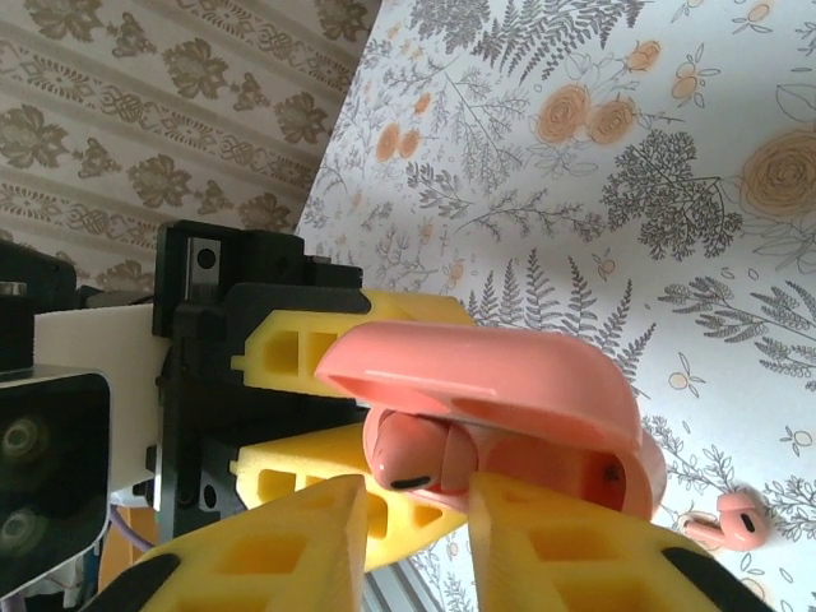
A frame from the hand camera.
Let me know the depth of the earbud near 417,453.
9.5 centimeters from the camera.

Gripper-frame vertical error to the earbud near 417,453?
0.6 centimeters up relative to the gripper axis.

